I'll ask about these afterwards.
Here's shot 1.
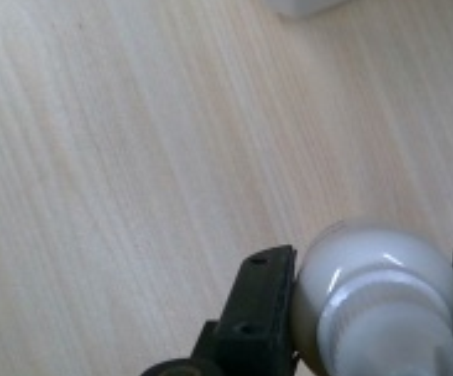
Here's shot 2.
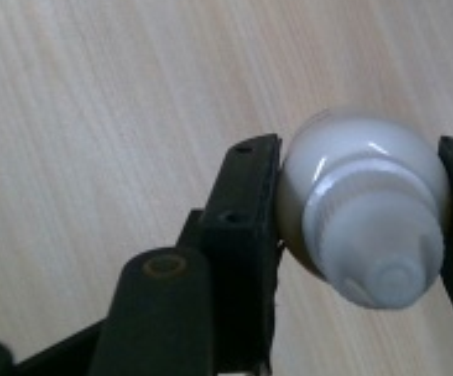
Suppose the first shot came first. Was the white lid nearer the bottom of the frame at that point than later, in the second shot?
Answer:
Yes.
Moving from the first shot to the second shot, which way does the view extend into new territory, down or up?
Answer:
Down.
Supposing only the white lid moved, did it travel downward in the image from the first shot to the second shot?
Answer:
No.
